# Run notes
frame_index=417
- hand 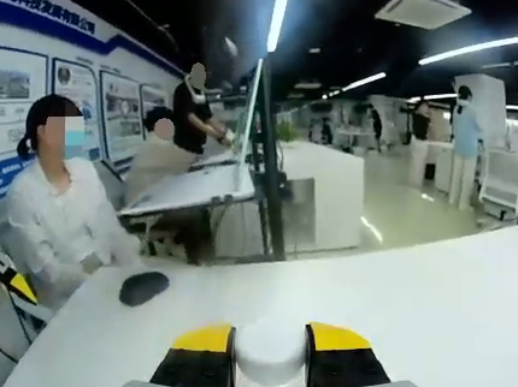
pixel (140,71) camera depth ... 314 cm.
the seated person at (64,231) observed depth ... 66 cm.
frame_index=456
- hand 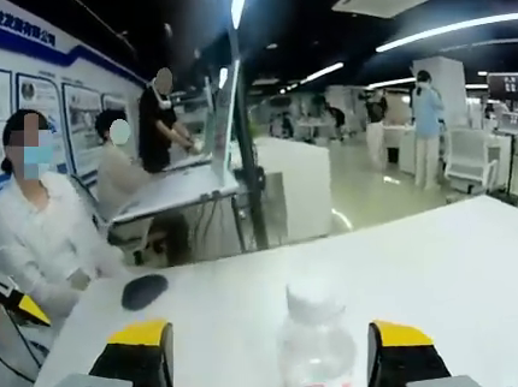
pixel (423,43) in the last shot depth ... 324 cm.
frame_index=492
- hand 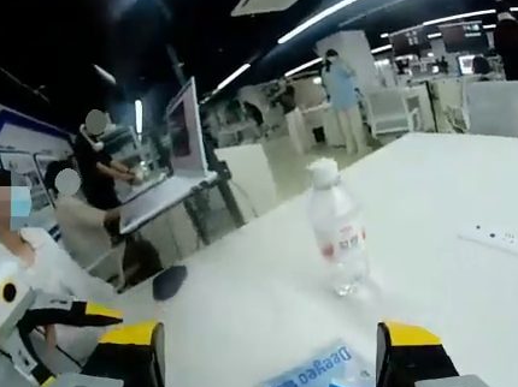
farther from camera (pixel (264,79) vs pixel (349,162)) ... Pixel (264,79).
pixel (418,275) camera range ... 28 cm.
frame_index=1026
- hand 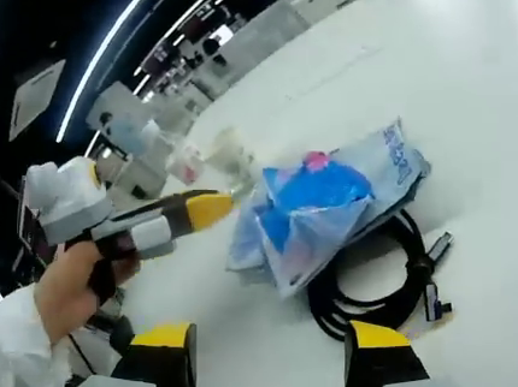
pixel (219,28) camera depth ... 286 cm.
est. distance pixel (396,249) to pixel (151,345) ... 17 cm.
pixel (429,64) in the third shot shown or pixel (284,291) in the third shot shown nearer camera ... Pixel (284,291) in the third shot shown.
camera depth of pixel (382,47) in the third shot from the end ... 378 cm.
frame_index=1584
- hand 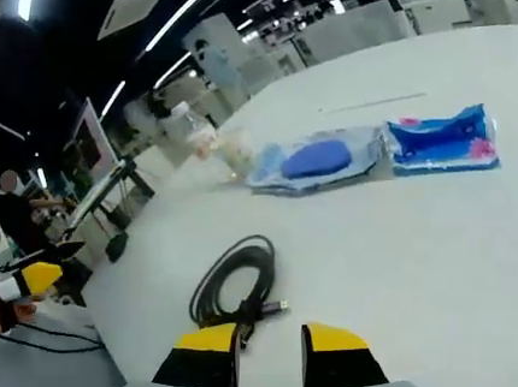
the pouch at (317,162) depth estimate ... 34 cm.
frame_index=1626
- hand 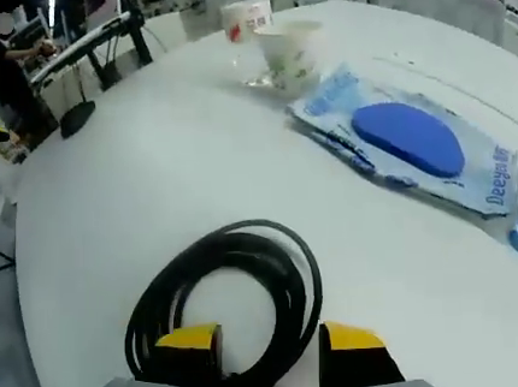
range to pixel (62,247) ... 20 cm.
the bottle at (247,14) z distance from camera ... 23 cm.
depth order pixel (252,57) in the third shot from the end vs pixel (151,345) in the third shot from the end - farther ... Pixel (252,57) in the third shot from the end.
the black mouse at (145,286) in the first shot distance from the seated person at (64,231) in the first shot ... 52 cm.
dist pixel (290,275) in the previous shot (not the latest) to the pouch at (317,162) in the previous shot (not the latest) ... 17 cm.
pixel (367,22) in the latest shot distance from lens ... 50 cm.
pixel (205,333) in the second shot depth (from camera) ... 32 cm.
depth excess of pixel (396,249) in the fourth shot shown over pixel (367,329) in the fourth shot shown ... 8 cm.
